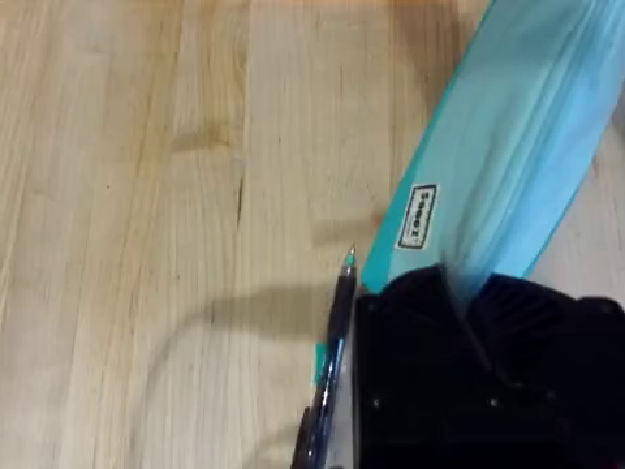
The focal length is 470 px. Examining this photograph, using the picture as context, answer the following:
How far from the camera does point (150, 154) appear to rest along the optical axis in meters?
0.304

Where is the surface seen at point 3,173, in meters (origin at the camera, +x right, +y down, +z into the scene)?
(-0.195, -0.038, 0.313)

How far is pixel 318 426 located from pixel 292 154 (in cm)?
15.8

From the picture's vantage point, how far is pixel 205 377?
0.880ft

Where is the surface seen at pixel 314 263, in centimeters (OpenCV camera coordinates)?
(0.1, 1.7, 27.6)

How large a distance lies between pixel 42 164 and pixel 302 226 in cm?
17.2

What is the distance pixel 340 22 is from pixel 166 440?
0.897 feet

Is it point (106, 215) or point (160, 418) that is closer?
point (160, 418)

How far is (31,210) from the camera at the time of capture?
1.001 ft

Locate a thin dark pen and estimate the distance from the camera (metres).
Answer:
[337,341], 0.261 metres

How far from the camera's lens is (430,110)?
0.949ft

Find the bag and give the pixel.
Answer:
[522,130]

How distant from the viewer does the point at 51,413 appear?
0.274 metres

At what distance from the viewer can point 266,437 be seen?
0.257 meters

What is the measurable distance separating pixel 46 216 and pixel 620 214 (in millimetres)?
342

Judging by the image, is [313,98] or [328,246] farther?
[313,98]

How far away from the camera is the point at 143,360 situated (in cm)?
27.5

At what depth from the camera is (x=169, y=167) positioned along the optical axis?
0.301 metres

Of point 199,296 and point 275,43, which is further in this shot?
point 275,43
